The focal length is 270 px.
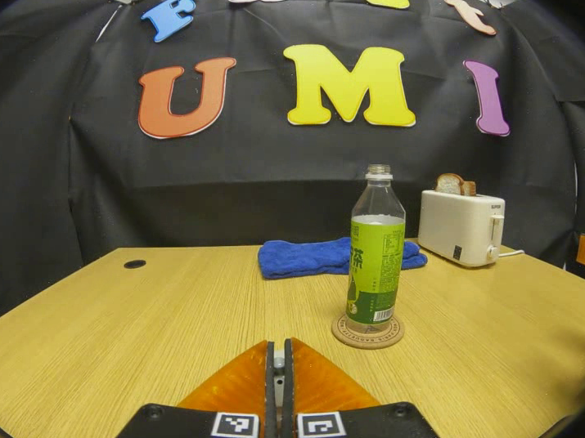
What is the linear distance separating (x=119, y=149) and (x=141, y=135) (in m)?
0.085

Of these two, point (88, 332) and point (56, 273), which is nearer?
point (88, 332)

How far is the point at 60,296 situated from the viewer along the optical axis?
0.295m

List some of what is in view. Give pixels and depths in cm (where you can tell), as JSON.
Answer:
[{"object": "round coaster", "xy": [367, 342], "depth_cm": 23.6}, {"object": "folded blue towel", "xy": [326, 256], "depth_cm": 48.5}, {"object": "water bottle", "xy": [375, 265]}]

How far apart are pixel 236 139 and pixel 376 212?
1.681 ft

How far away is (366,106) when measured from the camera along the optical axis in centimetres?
62.3

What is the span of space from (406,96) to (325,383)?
0.767 m

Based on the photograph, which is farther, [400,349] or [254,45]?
[254,45]

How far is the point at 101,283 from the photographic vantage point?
1.238 ft

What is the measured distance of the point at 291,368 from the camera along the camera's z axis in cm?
10.8

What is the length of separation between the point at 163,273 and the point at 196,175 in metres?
0.320

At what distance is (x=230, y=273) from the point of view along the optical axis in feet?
1.527

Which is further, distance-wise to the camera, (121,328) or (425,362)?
(121,328)

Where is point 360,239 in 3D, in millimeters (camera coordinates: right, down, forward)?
(69, 23, 256)

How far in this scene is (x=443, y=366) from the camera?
0.181 m

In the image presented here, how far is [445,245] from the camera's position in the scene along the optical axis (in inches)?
19.35

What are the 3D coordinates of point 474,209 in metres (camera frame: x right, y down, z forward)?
(0.350, -0.027, 0.407)

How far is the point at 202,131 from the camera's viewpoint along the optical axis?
644 mm
